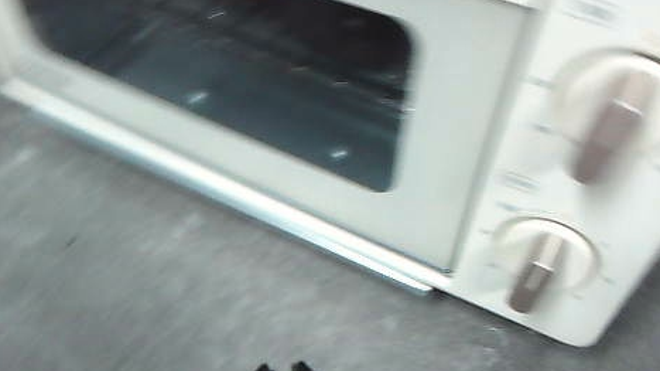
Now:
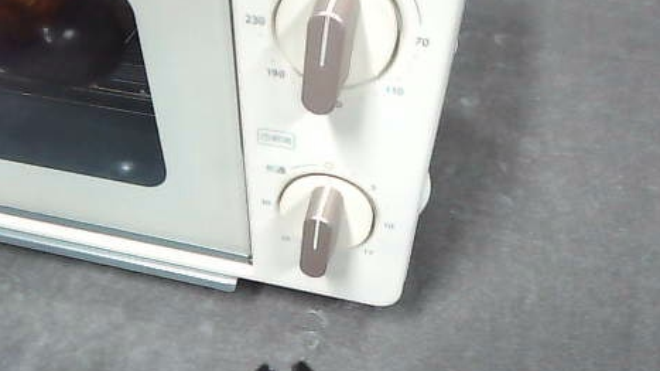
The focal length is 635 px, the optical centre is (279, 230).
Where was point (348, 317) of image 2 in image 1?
[528, 343]
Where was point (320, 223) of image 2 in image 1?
[543, 269]
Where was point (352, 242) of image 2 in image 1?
[562, 285]
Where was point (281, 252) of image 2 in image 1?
[484, 276]
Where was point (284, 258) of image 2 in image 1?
[485, 282]
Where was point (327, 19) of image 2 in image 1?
[628, 111]
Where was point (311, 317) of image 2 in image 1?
[491, 334]
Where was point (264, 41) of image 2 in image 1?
[539, 101]
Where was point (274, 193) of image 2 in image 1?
[496, 225]
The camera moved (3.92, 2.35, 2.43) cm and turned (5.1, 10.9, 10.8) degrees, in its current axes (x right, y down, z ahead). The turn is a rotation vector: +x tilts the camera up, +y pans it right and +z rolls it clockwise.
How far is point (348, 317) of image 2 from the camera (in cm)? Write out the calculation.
Same point in image 1: (528, 343)
Lens distortion: small
Without the rotation = (528, 343) rotated by (-5.1, -10.9, -10.8) degrees = (421, 358)
Disparity in x = 421 - 348 = 73 px
Pixels from centre = 421 - 279 = 142 px
Depth = (focal length · move right - pixels from centre · move ahead) / disparity = (635 · 3.92 - 142 · 2.43) / 73 = (2489.2 - 345.06) / 73 = 2144.14 / 73 = 29.4 cm
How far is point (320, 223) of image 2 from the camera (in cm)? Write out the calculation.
Same point in image 1: (543, 269)
Lens distortion: small
Without the rotation = (543, 269) rotated by (-5.1, -10.9, -10.8) degrees = (419, 285)
Disparity in x = 419 - 320 = 99 px
Pixels from centre = 419 - 279 = 140 px
Depth = (focal length · move right - pixels from centre · move ahead) / disparity = (635 · 3.92 - 140 · 2.43) / 99 = (2489.2 - 340.2) / 99 = 2149 / 99 = 21.7 cm
